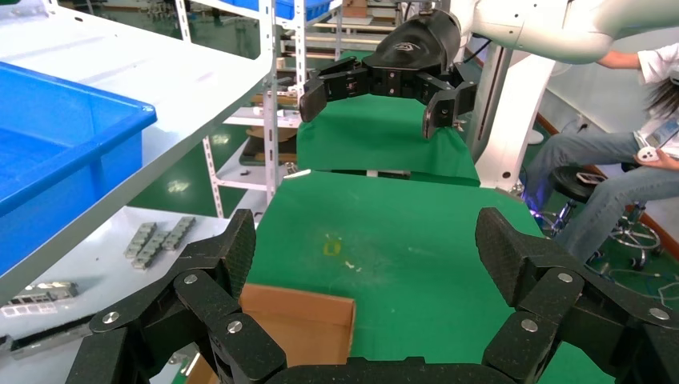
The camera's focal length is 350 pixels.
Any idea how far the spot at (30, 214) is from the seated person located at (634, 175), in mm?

approx. 1987 mm

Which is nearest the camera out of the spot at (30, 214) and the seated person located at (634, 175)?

the spot at (30, 214)

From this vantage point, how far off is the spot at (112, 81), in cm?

approx. 54.3 cm

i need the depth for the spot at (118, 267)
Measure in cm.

approx. 75.8 cm

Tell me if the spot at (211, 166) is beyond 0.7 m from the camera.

yes

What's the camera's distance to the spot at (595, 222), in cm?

approx. 159.5 cm

